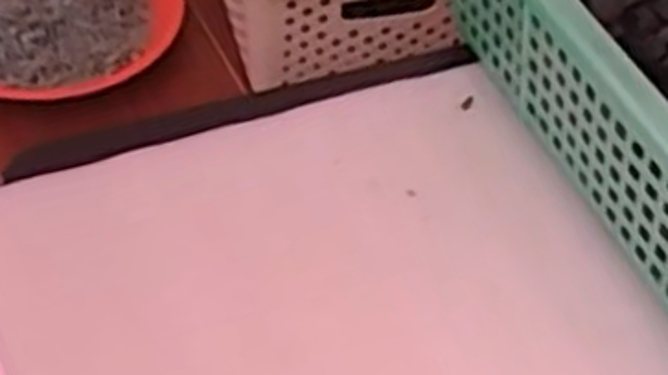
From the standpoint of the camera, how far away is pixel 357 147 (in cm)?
52.0

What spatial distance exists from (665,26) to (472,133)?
4.35 inches

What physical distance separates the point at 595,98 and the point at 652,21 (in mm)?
134

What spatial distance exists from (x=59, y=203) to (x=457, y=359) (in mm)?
180

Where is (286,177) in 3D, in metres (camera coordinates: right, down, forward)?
(-0.021, -0.004, 0.506)

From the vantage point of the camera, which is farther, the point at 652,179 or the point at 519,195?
the point at 519,195

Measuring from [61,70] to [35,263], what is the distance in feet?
1.344

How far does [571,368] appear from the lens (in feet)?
1.457

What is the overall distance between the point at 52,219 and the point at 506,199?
191 millimetres

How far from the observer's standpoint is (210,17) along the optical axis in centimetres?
98.6

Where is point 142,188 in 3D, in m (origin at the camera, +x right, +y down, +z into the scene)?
(-0.083, 0.001, 0.503)

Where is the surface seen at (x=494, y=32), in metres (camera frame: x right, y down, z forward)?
(0.071, -0.069, 0.533)

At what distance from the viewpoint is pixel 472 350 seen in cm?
45.1

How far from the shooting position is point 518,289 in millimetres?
467

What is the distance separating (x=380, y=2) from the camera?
803mm

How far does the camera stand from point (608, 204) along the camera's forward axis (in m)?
0.472

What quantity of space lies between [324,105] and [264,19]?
0.282 metres

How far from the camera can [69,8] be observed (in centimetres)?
90.1

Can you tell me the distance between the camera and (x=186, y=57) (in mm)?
850
